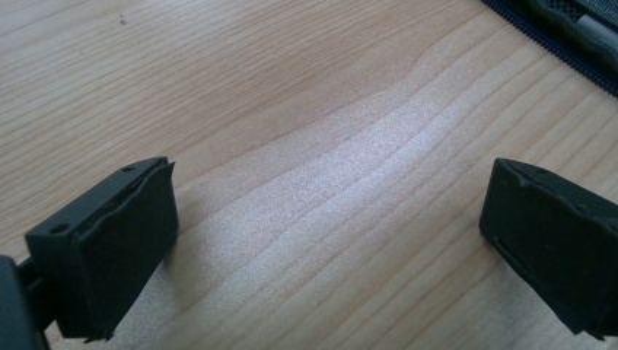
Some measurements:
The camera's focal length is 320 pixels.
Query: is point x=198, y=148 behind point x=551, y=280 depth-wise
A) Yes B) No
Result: A
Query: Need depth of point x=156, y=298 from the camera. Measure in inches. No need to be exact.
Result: 3 inches.
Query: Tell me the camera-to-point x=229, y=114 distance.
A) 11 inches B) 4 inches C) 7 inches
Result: B
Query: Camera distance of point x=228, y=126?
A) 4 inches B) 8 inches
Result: A
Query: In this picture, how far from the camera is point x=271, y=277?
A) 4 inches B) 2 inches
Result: A
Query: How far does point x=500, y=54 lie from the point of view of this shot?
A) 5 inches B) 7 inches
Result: A
